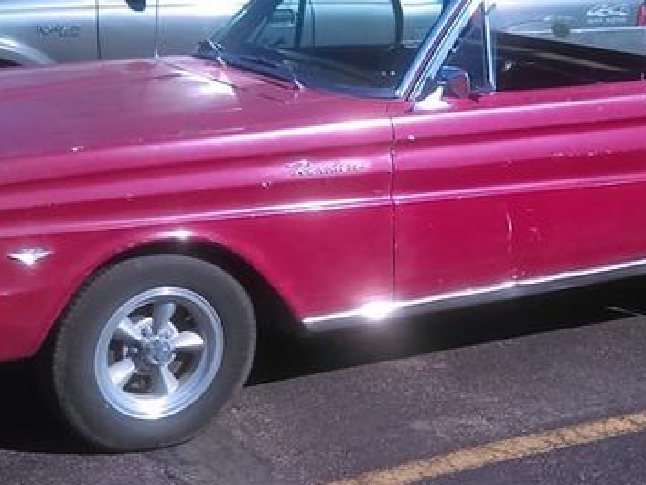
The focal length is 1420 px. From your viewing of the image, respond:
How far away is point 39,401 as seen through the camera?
5.16 metres

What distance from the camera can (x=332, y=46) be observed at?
18.4ft

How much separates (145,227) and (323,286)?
69 cm

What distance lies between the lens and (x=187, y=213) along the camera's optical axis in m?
4.55

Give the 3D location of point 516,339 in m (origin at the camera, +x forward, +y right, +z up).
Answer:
(5.95, 0.82, -0.41)

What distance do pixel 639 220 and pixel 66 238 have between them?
2.27 meters

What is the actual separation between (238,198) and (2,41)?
306 cm

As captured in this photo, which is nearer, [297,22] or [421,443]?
[421,443]

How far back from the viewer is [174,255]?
462 cm

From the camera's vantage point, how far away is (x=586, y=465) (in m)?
4.69

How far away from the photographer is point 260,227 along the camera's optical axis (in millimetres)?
4683

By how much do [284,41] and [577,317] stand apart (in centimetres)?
180

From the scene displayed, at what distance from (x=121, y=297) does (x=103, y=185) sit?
37 centimetres

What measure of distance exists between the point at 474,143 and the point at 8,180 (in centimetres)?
166

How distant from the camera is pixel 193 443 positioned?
4.84m

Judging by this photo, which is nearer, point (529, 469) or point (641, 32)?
point (529, 469)

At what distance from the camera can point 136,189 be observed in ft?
14.7

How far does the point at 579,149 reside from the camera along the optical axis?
5234 mm

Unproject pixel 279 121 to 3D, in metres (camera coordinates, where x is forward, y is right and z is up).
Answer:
(4.76, -0.15, 0.41)

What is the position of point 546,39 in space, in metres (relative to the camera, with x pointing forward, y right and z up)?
(5.65, 0.90, 0.82)
